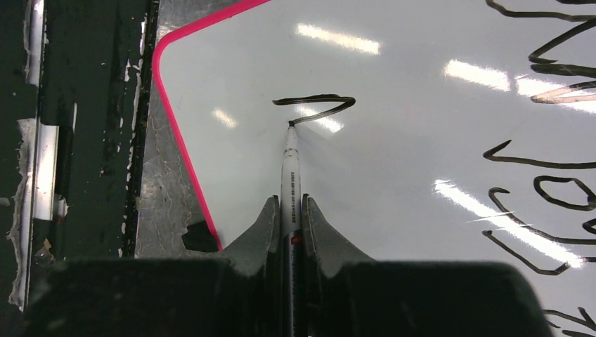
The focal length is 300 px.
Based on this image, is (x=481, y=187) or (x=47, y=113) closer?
(x=481, y=187)

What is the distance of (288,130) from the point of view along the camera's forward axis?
18.6 centimetres

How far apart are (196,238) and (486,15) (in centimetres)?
22.6

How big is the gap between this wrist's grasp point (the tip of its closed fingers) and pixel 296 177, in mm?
13

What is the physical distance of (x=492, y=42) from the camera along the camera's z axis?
0.142m

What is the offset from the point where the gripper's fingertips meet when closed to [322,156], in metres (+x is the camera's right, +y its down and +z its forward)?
(0.017, -0.025, 0.039)

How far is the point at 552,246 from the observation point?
165 millimetres

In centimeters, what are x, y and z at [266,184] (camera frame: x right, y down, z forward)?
(-2.1, 1.1, 20.9)

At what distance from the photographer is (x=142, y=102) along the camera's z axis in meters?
0.230

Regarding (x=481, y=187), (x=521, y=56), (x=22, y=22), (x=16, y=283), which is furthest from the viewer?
(x=16, y=283)

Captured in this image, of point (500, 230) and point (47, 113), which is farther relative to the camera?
point (47, 113)

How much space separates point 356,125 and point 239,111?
0.075 metres

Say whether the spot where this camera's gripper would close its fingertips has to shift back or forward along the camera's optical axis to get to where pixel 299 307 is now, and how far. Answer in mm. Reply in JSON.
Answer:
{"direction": "back", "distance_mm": 55}

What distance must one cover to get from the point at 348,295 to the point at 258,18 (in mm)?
168

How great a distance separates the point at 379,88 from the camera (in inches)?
6.47

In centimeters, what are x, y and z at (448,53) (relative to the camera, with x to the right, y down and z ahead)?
(7.5, -5.7, 14.9)

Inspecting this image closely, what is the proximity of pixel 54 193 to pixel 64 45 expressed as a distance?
4.13 inches

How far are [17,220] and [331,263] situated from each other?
248 mm

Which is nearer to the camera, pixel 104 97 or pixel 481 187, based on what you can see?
pixel 481 187

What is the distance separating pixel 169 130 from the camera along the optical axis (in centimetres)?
23.9

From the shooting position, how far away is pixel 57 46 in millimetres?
206

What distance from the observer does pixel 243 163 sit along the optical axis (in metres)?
0.208

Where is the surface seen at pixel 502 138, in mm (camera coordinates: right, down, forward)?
(105, -16, 155)

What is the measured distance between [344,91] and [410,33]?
0.142 feet

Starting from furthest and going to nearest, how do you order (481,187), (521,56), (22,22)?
1. (22,22)
2. (481,187)
3. (521,56)

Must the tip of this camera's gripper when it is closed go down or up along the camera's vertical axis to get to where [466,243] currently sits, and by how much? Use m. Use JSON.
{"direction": "down", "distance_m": 0.027}

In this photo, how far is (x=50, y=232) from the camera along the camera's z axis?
0.223 m
